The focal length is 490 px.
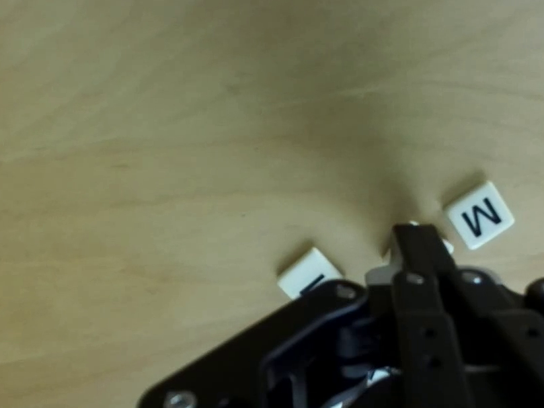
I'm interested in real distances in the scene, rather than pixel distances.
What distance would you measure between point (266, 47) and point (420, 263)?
0.264ft

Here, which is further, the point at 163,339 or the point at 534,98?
the point at 163,339

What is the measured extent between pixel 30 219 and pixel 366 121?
0.12 metres

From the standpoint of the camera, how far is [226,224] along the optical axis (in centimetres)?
17.2

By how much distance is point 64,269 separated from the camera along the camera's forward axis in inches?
7.06

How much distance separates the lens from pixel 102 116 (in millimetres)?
162

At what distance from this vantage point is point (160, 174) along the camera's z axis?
16.7cm

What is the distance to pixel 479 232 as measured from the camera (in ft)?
0.54

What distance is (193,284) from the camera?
7.07 inches

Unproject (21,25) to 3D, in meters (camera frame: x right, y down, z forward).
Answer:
(-0.073, -0.053, 0.154)

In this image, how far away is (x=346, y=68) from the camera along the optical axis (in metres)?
0.15

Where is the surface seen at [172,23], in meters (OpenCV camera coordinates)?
(-0.030, -0.055, 0.152)

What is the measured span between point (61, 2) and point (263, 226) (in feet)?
0.30

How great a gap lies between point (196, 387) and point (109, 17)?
113 mm

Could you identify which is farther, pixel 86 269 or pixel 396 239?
pixel 86 269

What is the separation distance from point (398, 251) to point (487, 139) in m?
0.05

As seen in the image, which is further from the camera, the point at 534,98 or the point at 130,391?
the point at 130,391

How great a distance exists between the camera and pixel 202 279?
0.587 ft

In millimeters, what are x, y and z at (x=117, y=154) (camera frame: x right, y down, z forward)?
(-49, -16, 166)

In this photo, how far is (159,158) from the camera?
6.53 inches

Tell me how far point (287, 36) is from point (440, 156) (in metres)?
0.06
